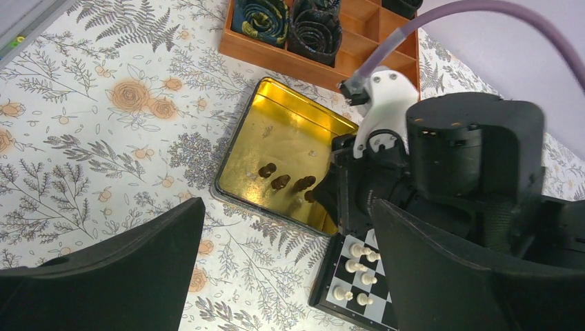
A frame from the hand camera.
### Measured only along the gripper's pointing direction, how far away from the fingertips is the shallow gold tin @ (287,130)? (in mm) A rough figure will do.
Approximately 250 mm

### Which way, and how far, should the hand shift sideways to be centered on the dark brown pawn @ (267,170)? (in mm) A rough figure will do.
33 mm to the left

### how far forward must the claw go to be level with the board @ (372,316)
(in mm) A rough figure will do.
Approximately 26 mm

### Lateral offset, tool tip to the shallow gold tin @ (287,130)? (in mm) A rough figure will do.
8 mm to the left

### Quick check: fingertips to the dark brown pawn @ (267,170), along the approach axis, how far? (in mm) A rough figure will do.
Approximately 169 mm

